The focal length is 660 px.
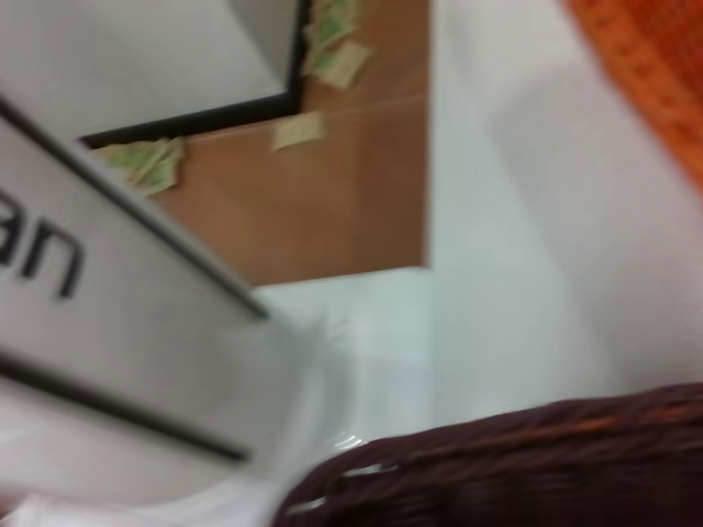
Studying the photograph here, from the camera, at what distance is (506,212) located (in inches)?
12.27

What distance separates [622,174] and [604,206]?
0.016 m

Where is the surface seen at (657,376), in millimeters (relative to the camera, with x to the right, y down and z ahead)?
(108, 40, 244)

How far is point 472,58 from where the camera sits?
36.7cm

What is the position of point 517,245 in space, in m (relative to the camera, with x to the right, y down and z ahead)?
(0.072, -0.009, 0.301)

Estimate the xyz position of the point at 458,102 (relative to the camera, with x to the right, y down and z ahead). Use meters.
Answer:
(0.054, -0.087, 0.359)

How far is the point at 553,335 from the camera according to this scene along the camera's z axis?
274 millimetres

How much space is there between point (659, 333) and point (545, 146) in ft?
0.348

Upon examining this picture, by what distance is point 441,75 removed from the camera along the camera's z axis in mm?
377

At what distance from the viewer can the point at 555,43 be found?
1.106ft

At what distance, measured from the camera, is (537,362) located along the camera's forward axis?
0.894ft

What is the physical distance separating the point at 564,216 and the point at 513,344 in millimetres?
61

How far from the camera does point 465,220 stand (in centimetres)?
32.6

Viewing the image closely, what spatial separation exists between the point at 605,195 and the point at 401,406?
132mm

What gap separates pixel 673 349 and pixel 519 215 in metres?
0.092

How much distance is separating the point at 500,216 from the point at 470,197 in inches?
0.86

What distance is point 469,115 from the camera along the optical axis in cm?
35.0

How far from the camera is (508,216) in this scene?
1.018 feet
